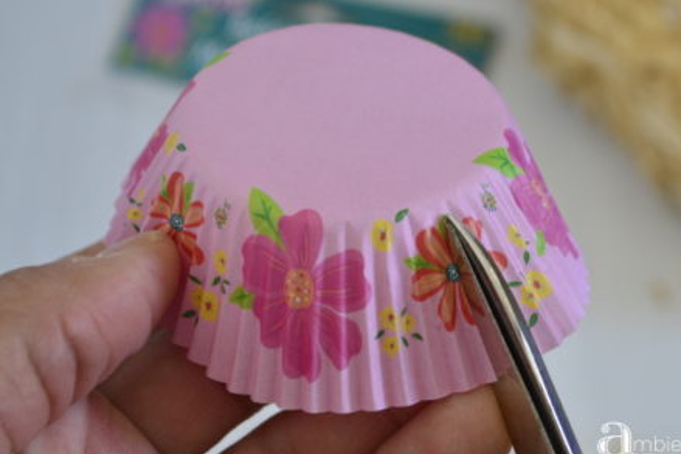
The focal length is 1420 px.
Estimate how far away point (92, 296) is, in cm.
20.0
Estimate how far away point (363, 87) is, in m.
0.210
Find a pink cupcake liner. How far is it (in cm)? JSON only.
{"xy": [343, 220], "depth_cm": 19.4}
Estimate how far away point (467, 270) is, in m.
0.196
